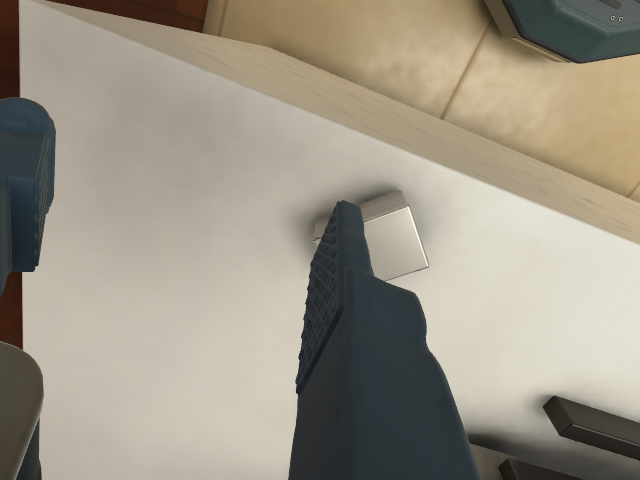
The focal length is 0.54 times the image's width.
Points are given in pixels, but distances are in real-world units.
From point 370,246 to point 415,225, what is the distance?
0.094 ft

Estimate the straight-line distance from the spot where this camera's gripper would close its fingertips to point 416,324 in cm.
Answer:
7.2

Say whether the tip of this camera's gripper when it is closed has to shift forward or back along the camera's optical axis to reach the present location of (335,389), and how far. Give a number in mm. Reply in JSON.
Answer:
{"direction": "back", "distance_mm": 79}

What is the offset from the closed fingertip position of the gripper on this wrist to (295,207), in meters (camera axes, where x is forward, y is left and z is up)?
(0.087, 0.017, 0.018)

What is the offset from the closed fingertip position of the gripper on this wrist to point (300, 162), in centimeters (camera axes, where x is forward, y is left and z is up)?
(7.4, 1.3, 4.4)

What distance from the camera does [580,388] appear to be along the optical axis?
29.5 cm

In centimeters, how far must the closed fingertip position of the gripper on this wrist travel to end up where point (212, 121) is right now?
11.3

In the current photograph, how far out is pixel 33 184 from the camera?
8.1 centimetres

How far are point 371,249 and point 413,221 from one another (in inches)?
1.15

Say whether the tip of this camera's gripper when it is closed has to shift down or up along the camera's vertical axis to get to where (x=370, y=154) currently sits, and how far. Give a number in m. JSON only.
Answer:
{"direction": "up", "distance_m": 0.048}

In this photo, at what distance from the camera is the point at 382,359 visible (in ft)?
0.211

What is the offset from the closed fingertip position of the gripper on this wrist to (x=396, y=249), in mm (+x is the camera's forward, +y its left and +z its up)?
(67, -45, -9)

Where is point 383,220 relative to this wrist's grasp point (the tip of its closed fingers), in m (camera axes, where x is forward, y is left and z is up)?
(0.059, -0.035, 0.008)

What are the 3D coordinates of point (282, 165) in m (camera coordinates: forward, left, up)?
(0.220, 0.023, 0.046)

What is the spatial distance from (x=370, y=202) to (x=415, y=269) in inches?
1.96

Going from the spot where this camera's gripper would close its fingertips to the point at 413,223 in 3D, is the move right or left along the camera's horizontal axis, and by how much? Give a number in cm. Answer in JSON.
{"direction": "right", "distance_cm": 5.3}

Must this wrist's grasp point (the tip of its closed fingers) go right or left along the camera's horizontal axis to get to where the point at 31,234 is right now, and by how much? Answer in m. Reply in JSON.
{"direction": "left", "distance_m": 0.071}

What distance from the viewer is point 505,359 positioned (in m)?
0.284

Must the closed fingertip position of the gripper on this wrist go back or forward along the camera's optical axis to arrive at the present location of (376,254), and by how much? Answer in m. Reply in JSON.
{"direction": "forward", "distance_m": 0.069}

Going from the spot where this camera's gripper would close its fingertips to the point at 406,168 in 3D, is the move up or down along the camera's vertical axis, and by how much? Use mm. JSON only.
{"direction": "up", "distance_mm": 41}
